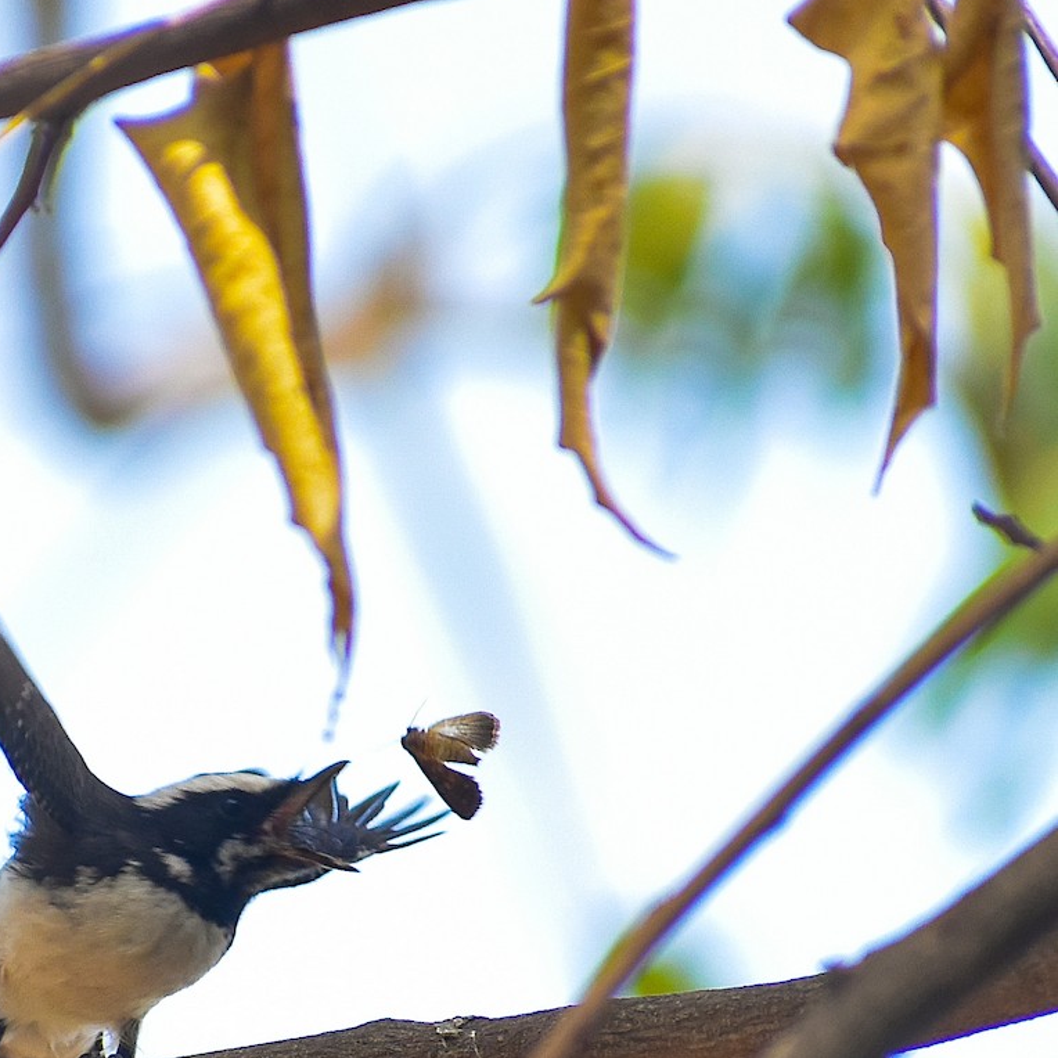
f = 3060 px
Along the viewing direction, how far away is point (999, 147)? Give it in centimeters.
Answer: 51.7 centimeters.
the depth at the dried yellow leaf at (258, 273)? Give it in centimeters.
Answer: 50.4 centimeters.
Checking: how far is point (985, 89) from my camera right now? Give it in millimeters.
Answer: 519 millimeters.
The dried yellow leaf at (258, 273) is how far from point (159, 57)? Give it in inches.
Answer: 1.5 inches.
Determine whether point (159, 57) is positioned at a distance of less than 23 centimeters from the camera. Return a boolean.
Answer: False
